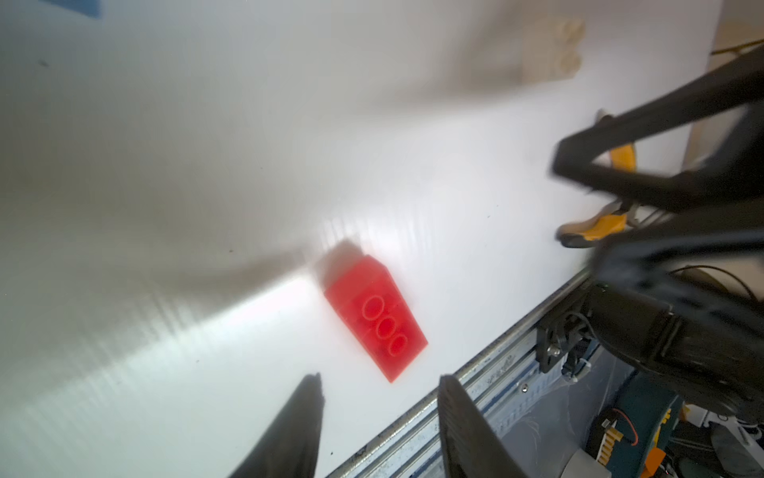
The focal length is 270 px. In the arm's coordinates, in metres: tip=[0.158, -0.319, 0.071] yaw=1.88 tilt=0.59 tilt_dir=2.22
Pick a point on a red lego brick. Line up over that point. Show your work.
Red lego brick: pixel (364, 296)
Where the gripper would land: (321, 308)
Gap right in the picture: about 0.015 m
Gap up in the picture: about 0.013 m
Picture right, in the arm's axes = (cos(yaw), sin(yaw)) = (cos(1.88), sin(1.88)) = (-0.304, 0.953)
Picture up, in the arm's axes = (-sin(yaw), cos(yaw)) = (-0.953, -0.304)
Move = gap right * picture right + gap up * picture up = 0.015 * (-0.304, 0.953) + 0.013 * (-0.953, -0.304) = (-0.017, 0.010) m
Target = tip + move = (0.158, -0.319) + (-0.017, 0.010) = (0.141, -0.309) m
Distance to move = sqrt((-0.017)^2 + 0.010^2) = 0.01972 m
Lined up before the move (within 0.02 m)? 0.01972 < 0.02, so yes
